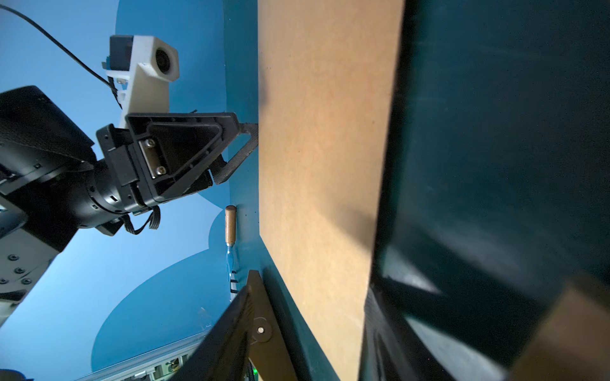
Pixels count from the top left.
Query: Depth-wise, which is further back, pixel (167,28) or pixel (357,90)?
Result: pixel (167,28)
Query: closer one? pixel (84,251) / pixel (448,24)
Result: pixel (448,24)
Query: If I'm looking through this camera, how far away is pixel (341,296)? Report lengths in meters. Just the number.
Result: 0.114
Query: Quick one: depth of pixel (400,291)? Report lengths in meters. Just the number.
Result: 0.080
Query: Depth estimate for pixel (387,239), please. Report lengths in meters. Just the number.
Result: 0.084
